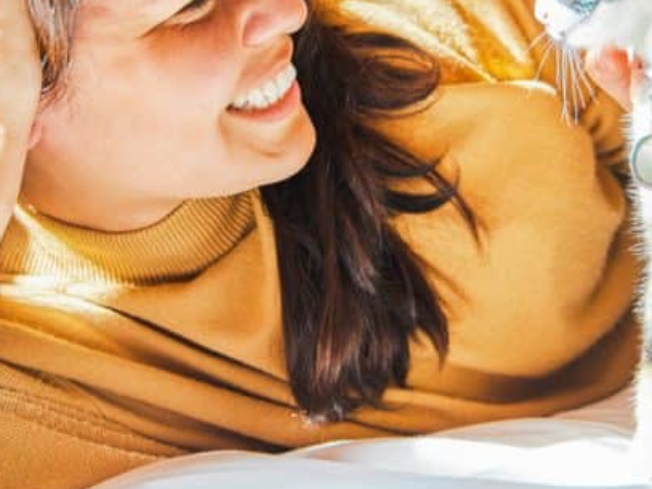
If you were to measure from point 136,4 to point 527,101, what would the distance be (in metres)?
0.29

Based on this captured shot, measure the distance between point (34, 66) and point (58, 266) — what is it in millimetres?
200

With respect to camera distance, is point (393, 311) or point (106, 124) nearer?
point (106, 124)

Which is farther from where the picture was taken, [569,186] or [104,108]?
[569,186]

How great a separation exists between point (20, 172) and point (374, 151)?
0.26m

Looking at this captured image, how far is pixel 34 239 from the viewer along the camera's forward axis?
79 centimetres

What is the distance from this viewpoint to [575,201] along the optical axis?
0.81 m

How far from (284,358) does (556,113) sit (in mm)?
227

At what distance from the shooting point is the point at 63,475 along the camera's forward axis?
76cm

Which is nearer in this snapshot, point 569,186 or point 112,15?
point 112,15

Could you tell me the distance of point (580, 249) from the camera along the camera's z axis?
810mm

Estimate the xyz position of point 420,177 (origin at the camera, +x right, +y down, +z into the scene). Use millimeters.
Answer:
(60, -43, 840)

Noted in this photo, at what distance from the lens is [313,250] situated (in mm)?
822

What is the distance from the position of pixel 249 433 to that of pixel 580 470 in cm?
23

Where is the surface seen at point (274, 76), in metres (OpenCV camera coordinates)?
(-0.03, -0.09, 0.71)

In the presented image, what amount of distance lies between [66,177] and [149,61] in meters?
0.11

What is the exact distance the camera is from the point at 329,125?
2.68 feet

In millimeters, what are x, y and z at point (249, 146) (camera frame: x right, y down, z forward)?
(-41, -52, 706)

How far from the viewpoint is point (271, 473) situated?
26.0 inches

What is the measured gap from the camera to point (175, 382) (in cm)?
80

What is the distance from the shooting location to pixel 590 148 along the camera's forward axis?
0.82 meters
